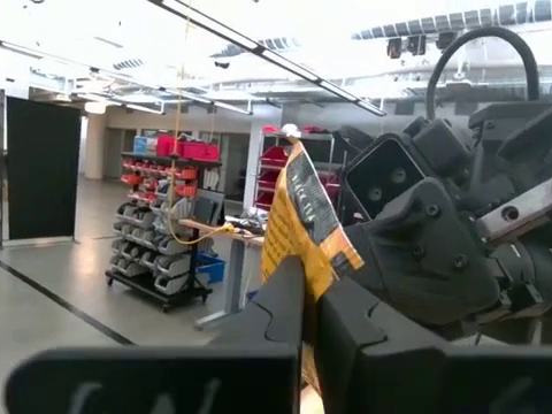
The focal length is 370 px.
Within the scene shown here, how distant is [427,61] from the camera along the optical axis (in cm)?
434.3

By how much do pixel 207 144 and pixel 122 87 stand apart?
3063 millimetres

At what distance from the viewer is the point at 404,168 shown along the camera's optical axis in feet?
0.706

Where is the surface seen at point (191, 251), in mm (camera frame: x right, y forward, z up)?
(-718, 3145, -375)

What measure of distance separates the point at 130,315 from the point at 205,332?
0.640 m

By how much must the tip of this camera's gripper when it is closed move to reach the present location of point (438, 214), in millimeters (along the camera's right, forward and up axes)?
(61, 50, 17)

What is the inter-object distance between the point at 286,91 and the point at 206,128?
4.357ft

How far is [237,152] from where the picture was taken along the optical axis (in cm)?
565.3

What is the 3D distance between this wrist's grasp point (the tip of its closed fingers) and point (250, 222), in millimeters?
2733

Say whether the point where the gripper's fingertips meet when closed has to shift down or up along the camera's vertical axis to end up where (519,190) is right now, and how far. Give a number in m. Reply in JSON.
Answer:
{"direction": "up", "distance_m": 0.027}

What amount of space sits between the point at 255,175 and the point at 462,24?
10.432ft

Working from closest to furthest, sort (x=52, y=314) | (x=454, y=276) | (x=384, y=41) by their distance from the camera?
(x=454, y=276) < (x=52, y=314) < (x=384, y=41)

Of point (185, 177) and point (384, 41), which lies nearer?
point (185, 177)

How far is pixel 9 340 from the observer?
2.304 m

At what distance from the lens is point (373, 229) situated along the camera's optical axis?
16.0 centimetres

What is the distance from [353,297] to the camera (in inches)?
3.02

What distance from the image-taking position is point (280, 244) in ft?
0.357

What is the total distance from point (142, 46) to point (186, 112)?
1124 mm

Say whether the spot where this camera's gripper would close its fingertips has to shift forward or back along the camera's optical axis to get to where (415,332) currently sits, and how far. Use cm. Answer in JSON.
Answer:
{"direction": "back", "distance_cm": 4.8}

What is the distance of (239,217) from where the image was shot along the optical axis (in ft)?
9.746

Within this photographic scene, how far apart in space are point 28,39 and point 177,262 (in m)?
3.510

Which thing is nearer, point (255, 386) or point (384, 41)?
point (255, 386)

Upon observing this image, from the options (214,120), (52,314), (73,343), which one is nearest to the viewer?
(73,343)

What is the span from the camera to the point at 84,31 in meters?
4.458

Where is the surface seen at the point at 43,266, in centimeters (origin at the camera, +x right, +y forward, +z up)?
(-241.0, 378.2, -61.3)

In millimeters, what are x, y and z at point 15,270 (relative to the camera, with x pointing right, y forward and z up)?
(-2521, 3527, -617)

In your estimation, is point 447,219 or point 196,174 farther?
point 196,174
